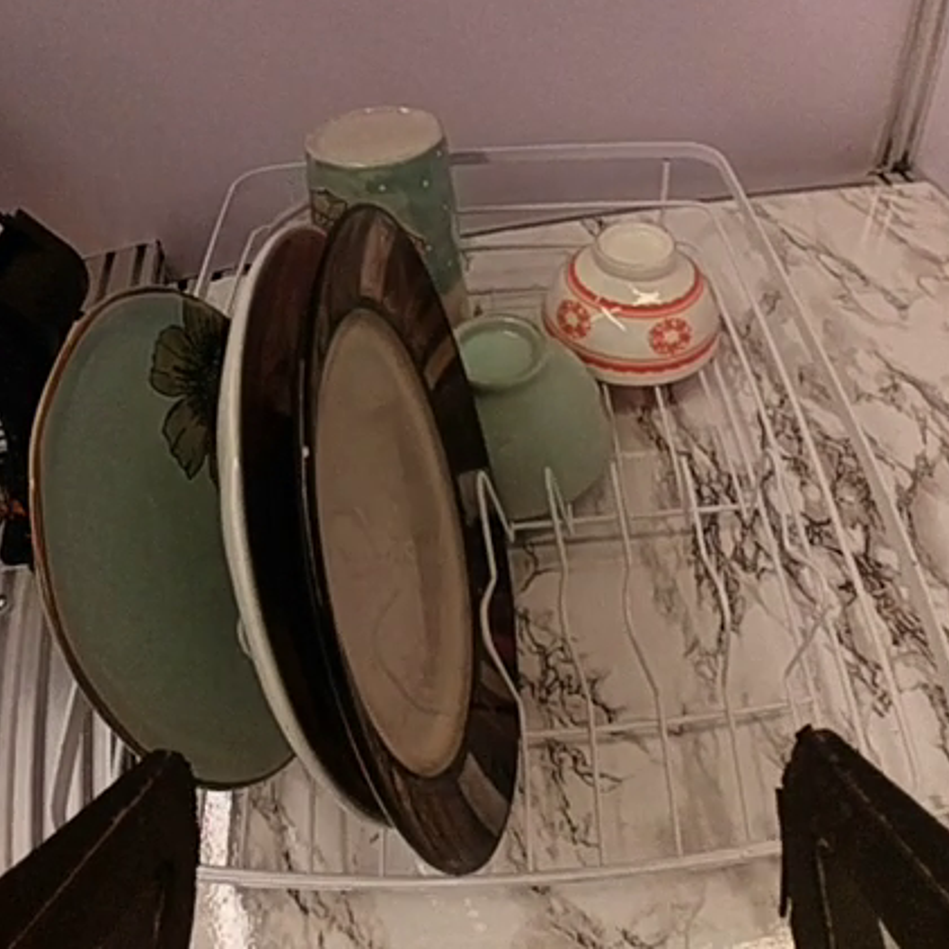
the flower-marked green plate at (x=138, y=593) left/right of gripper: left
L/R offset to the black plate at (x=393, y=447): left by 3.1 centimetres
the small red-and-white bowl at (x=627, y=305) left/right from fingers: right by 8.4 centimetres
TCP to the flower-marked green plate at (x=138, y=593) along tool axis: 12.7 centimetres
